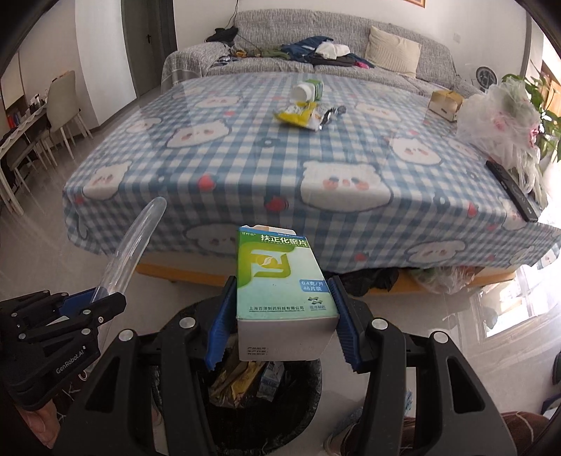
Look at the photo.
Question: What is the true 3D distance from the blue checked bear cloth at (246, 158) to the white bottle at (308, 89)? Reply in plain English.
Answer: Approximately 22.2cm.

Question: Say which is nearer to the lens: the yellow wrapper at (302, 115) or the small carton at (445, 101). Reply in plain English.
Answer: The closer one is the yellow wrapper.

Question: Is pixel (441, 312) more distant from the camera than 41cm?
Answer: yep

